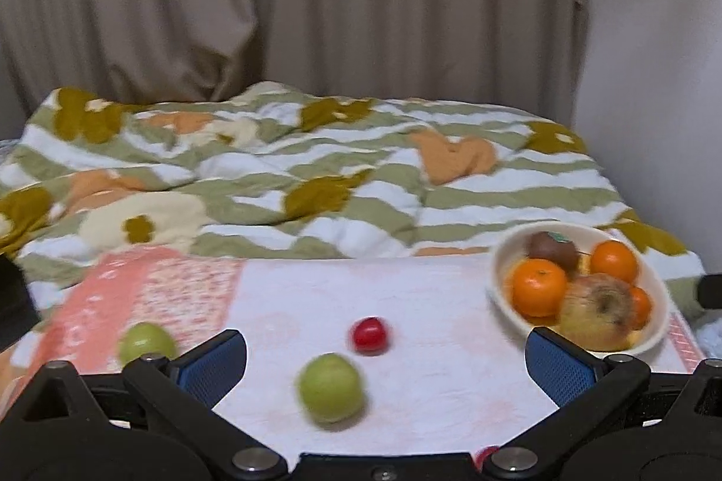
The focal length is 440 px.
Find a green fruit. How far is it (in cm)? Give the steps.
Location: (329, 382)
Endpoints: (315, 357), (346, 418)
Span in the image = sqrt((346 - 315)^2 + (418 - 357)^2) = 68 px
Real span ≈ 5.1 cm
Depth = focal length * real span / span in the image = 440 * 5.1 / 68 = 33.0 cm
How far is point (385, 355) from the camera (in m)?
0.376
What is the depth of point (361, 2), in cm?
131.2
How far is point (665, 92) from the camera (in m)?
0.908
